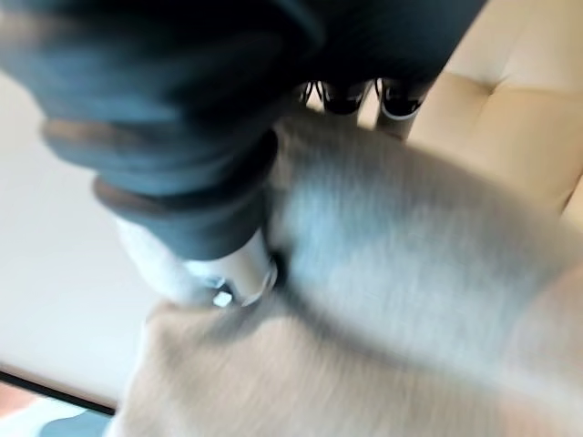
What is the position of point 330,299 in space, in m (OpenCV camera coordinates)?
(0.019, 0.025, 0.106)

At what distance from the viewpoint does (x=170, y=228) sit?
0.238 ft

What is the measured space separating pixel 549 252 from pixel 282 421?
107 mm

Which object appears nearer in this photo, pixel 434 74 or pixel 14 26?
pixel 14 26

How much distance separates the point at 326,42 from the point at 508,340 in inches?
4.26

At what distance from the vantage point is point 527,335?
9.6cm

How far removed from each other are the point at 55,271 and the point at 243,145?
74.6cm

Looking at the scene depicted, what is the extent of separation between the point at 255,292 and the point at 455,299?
0.231 feet

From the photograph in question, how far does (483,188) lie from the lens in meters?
0.098

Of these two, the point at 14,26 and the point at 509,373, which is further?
the point at 509,373

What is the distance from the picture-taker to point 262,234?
0.101 meters

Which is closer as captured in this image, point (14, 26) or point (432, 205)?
point (14, 26)

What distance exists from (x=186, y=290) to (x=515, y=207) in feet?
0.389

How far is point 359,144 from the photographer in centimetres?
9.6

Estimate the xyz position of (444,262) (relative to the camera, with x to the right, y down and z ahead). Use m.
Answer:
(0.057, 0.010, 0.098)

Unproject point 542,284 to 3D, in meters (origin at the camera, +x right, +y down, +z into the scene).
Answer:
(0.088, 0.017, 0.096)

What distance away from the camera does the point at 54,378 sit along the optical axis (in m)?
0.701

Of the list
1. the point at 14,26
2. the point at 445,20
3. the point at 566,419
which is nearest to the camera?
the point at 14,26

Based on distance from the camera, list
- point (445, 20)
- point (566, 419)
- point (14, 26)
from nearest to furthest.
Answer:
point (14, 26) → point (445, 20) → point (566, 419)

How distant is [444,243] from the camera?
9.7 cm

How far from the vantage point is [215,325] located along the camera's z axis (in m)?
0.112

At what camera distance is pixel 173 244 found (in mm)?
81

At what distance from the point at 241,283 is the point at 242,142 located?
0.057m
